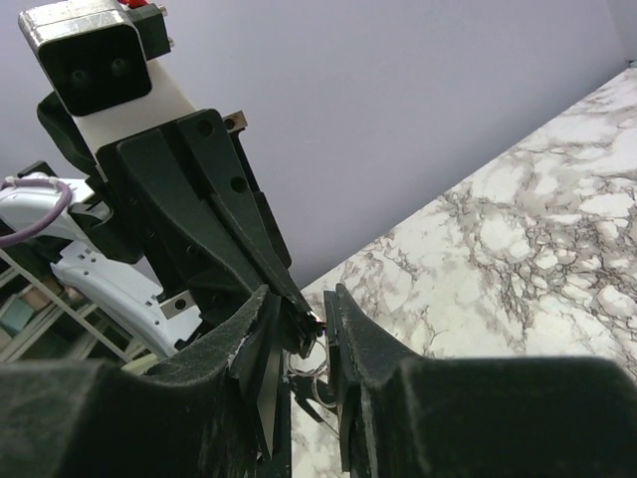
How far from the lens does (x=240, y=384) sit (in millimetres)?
79

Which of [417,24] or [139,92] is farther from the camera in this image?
[417,24]

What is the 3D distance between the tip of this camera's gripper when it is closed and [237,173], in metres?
0.074

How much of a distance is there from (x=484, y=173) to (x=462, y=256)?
20.9 centimetres

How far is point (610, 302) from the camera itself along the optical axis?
0.347 metres

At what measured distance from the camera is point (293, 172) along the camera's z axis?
0.720m

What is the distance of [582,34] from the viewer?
66.3cm

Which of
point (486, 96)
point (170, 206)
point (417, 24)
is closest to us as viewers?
point (170, 206)

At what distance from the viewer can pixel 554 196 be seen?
1.657 feet

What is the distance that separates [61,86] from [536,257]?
1.514 ft

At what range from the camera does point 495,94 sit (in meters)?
0.690

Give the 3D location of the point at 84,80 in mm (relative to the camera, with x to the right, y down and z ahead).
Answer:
(-106, -72, 172)

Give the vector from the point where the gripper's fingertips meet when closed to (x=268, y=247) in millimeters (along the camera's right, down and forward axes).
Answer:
(-18, -17, 23)

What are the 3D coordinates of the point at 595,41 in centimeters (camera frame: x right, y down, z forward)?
(47.6, -34.8, 66.9)

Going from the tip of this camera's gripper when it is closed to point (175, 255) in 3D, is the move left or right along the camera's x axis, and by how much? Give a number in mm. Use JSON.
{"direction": "left", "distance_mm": 68}

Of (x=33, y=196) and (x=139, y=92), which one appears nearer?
(x=139, y=92)

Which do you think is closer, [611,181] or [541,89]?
[611,181]

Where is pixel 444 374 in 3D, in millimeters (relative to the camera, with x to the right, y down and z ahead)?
(10, 11, 32)

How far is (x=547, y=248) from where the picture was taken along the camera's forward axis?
44.3 centimetres

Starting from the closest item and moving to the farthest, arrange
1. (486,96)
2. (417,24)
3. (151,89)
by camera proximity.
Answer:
1. (151,89)
2. (417,24)
3. (486,96)

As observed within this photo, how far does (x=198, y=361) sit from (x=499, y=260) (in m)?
0.469

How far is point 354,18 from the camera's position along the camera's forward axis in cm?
63.1

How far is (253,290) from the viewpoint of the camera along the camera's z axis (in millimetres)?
161

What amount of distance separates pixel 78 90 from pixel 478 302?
1.380 ft

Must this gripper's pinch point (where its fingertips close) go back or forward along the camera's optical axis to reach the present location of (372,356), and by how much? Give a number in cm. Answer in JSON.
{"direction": "back", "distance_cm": 7.1}

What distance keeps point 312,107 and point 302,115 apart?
2.2 cm

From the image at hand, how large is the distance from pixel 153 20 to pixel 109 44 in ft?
0.078
